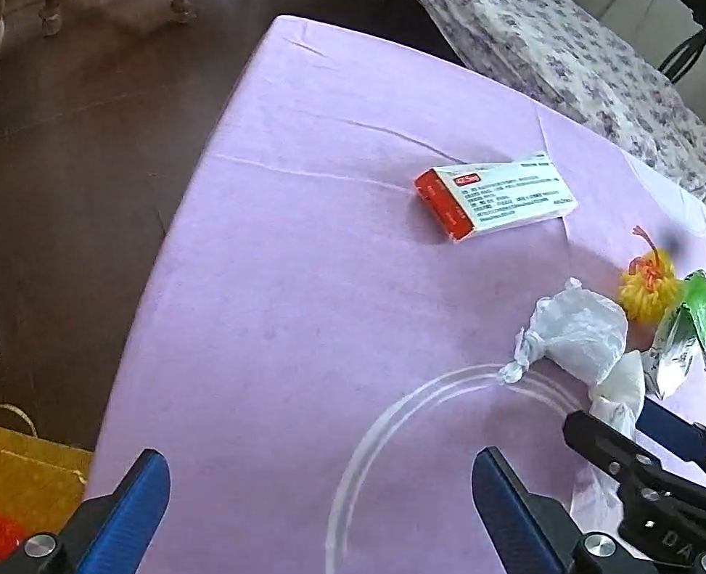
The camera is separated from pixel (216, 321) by 18 cm.
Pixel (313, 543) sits 15 cm from the camera.
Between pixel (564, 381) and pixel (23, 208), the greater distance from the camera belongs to pixel (23, 208).
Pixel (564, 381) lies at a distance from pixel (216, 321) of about 18 cm.
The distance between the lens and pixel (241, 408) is 17 cm.
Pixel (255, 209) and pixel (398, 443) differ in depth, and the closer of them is pixel (398, 443).
